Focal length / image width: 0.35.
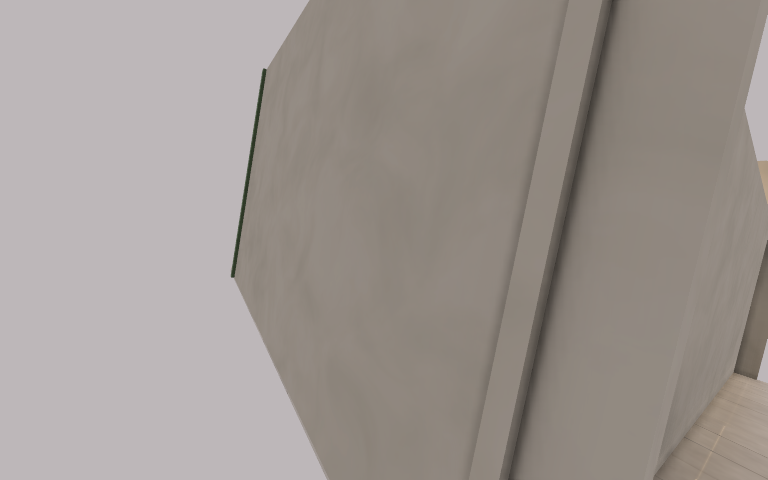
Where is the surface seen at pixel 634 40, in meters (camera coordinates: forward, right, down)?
(0.403, 0.356, -0.283)

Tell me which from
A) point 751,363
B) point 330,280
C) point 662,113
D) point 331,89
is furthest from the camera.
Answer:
point 751,363

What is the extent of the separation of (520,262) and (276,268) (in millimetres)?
1594

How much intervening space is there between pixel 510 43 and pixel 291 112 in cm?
169.0

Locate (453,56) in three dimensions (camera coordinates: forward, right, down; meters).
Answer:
(0.701, 0.172, -0.453)

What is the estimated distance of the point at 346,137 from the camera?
3.799 ft

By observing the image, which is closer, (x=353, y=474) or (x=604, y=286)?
(x=604, y=286)

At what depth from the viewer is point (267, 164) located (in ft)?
7.80

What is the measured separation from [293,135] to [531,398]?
6.035 feet

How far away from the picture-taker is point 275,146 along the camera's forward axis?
2.21m

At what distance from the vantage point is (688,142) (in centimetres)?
34.6

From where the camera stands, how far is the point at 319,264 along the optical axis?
4.037 feet

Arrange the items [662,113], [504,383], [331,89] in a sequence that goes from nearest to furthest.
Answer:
[662,113] < [504,383] < [331,89]

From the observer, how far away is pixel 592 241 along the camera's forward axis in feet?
1.36

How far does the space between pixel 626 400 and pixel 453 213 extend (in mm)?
413

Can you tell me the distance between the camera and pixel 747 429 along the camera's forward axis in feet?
5.95

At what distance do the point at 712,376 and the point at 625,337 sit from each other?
262.8 cm

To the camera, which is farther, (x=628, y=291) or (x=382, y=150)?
(x=382, y=150)

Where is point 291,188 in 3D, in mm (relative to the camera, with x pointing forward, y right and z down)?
(1717, -559, -311)

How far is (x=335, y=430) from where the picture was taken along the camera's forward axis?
0.95 metres

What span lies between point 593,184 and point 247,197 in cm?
316.6

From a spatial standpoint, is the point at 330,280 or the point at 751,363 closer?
the point at 330,280

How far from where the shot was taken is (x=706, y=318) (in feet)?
4.65
